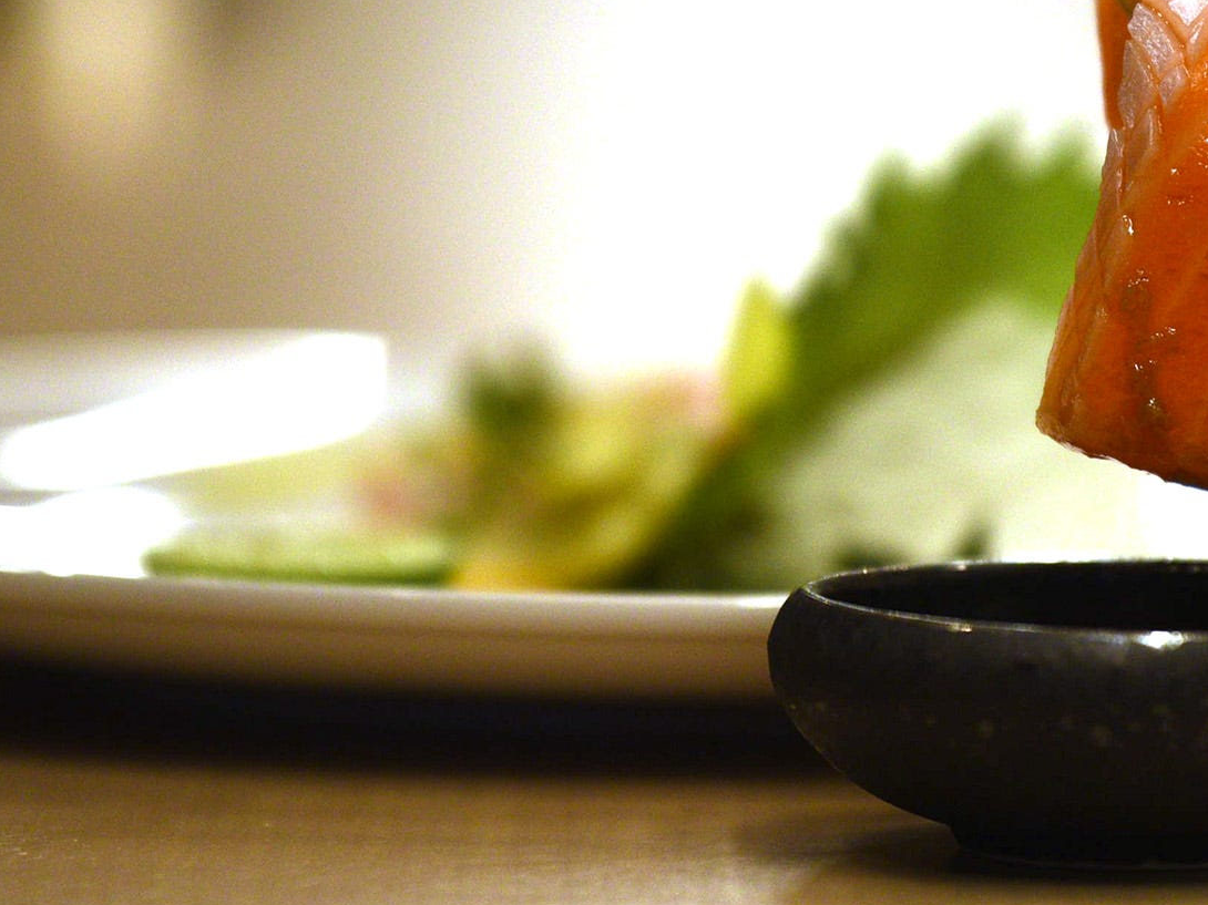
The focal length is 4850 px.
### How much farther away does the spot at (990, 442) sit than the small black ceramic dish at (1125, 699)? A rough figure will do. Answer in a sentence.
That's about 18 centimetres.

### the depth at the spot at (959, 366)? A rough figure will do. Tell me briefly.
Close to 70 centimetres.

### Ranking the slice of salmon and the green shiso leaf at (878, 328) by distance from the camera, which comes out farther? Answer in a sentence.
I'd go with the green shiso leaf.

